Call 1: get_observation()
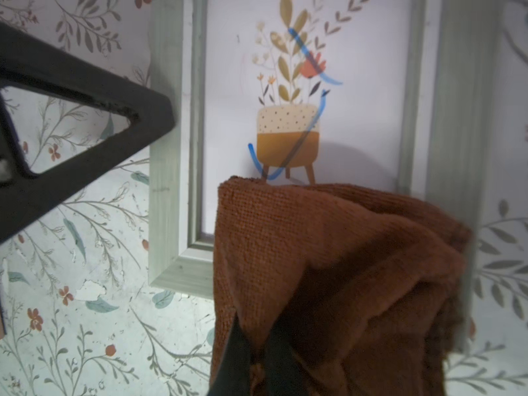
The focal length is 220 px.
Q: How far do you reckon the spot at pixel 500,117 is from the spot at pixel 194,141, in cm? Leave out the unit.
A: 14.2
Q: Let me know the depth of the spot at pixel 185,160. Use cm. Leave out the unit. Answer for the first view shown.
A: 12.6
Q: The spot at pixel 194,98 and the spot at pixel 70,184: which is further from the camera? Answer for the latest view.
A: spot at pixel 194,98
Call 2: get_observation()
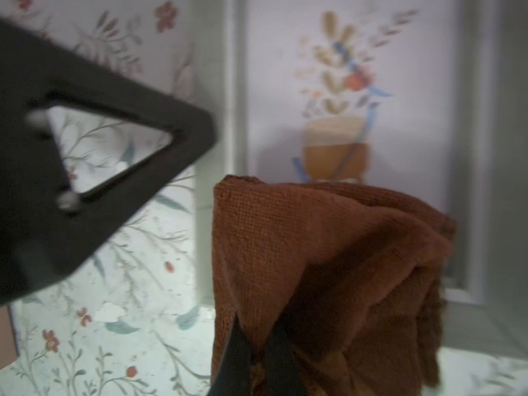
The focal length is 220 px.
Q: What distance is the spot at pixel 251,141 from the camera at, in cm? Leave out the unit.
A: 12.8
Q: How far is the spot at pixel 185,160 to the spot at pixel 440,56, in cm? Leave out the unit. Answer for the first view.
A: 13.1
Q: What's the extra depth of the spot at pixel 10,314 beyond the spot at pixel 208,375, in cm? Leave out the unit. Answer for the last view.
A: 4.3
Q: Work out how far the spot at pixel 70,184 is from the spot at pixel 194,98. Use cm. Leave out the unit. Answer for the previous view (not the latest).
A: 7.5
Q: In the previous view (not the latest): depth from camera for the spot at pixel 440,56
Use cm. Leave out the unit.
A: 9.7
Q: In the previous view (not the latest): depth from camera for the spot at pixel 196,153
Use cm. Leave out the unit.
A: 12.8
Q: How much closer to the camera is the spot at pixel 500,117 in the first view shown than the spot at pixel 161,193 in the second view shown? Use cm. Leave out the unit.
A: 5.2
